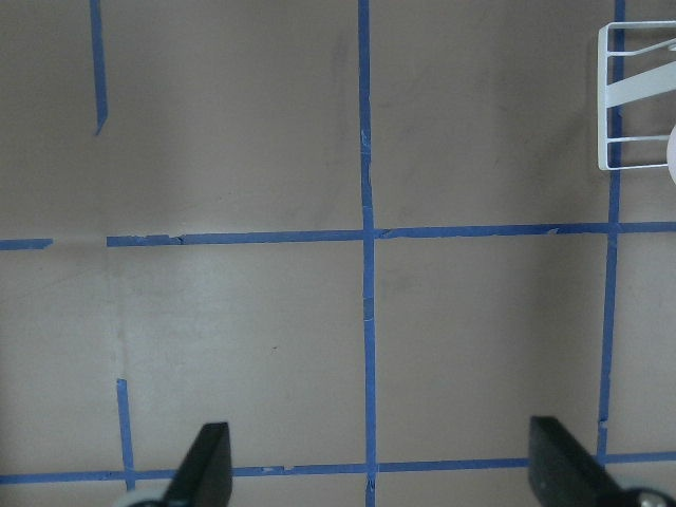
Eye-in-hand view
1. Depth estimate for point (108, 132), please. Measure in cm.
45.9 centimetres
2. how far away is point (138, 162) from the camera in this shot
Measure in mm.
463 millimetres
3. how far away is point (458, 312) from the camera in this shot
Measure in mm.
487 millimetres
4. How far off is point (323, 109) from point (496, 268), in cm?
22.7 centimetres
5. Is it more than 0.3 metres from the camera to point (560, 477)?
no
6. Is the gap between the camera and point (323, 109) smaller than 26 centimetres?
no
